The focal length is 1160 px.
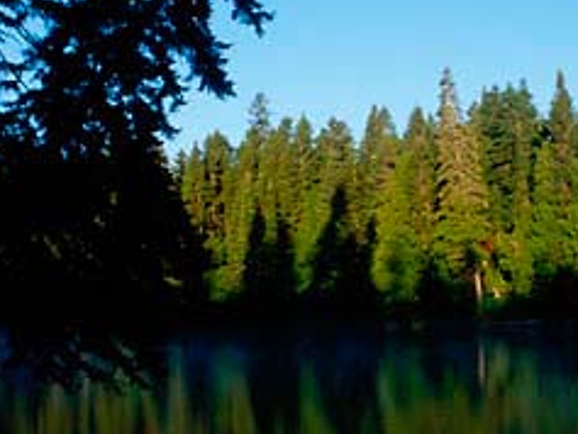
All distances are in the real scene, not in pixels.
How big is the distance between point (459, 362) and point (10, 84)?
143ft

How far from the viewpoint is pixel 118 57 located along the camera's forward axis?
18526 millimetres

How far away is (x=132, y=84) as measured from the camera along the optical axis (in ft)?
61.5

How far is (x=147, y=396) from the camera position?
4794 centimetres

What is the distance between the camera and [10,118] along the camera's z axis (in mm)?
18305

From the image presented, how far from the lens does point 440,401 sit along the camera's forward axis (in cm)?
4132

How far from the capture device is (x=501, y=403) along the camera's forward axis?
39861 millimetres

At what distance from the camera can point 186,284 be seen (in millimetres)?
19952

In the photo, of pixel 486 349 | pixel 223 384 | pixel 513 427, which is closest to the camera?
pixel 513 427

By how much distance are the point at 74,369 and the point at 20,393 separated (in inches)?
1270

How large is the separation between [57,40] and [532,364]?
41487mm

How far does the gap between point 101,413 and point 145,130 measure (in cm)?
2365

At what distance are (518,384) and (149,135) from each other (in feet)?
102

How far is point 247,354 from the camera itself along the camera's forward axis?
2907 inches

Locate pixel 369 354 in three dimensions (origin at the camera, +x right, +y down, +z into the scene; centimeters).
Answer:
(474, 807, 6819)

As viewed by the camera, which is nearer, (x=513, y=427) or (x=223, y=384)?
(x=513, y=427)

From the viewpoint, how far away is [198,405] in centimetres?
4240

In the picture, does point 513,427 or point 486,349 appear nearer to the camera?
point 513,427

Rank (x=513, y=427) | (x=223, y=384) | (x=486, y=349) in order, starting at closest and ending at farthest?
1. (x=513, y=427)
2. (x=223, y=384)
3. (x=486, y=349)

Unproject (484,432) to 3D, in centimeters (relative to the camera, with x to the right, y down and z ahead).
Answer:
(552, 611, 3271)

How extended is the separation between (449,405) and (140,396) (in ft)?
44.5

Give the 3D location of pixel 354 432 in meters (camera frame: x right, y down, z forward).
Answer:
(1.92, 6.22, 33.67)
